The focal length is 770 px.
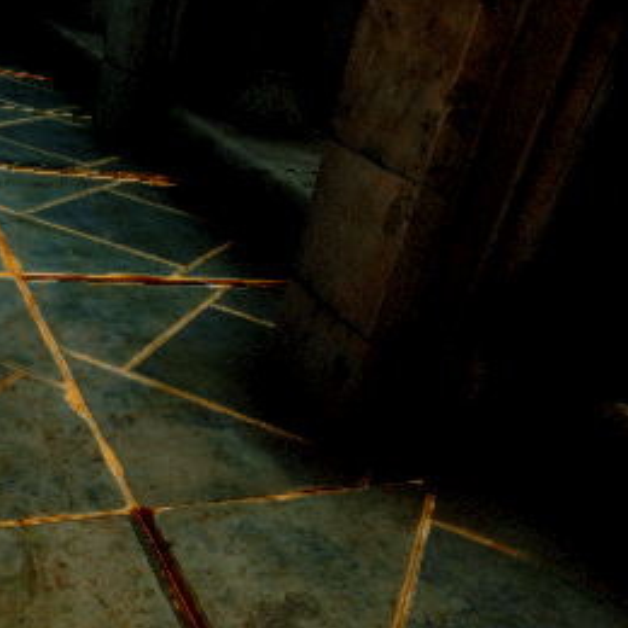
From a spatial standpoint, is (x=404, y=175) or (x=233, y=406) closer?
(x=404, y=175)

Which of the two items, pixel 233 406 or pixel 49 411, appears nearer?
pixel 49 411

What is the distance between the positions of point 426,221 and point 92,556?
88 cm

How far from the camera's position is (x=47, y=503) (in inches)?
52.0

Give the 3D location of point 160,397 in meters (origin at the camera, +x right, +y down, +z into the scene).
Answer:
(-0.37, 0.20, 1.80)

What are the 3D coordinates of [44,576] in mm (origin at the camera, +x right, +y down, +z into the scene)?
(-427, 417, 1138)

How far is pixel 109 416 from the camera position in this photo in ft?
5.46

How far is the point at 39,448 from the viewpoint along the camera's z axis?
1467 millimetres

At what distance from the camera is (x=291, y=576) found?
131 cm

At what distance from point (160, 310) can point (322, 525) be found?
1008 millimetres

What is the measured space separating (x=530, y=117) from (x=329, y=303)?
54 centimetres

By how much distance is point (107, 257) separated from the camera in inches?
98.7

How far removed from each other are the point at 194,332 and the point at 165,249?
2.03 feet

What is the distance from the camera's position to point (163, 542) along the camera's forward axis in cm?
130

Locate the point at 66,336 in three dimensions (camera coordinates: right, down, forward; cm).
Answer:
(-65, 6, 195)

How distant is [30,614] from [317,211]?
1089 millimetres

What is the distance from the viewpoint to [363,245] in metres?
1.66

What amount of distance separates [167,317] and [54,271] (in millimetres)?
390

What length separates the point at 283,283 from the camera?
2705mm

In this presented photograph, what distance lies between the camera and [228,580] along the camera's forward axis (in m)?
1.25
